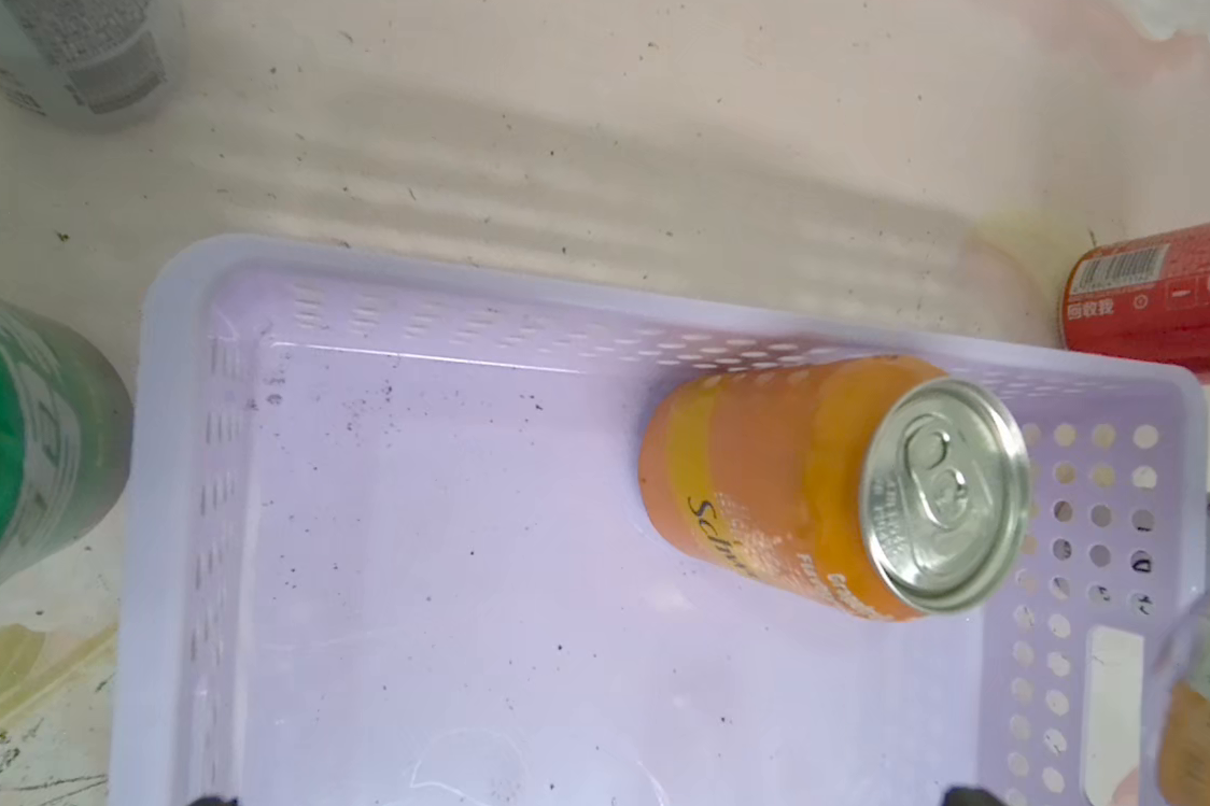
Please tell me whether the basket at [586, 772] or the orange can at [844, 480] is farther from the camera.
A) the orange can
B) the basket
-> B
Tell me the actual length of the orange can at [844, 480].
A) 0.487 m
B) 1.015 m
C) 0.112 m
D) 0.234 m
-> C
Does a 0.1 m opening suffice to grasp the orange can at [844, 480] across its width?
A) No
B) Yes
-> B
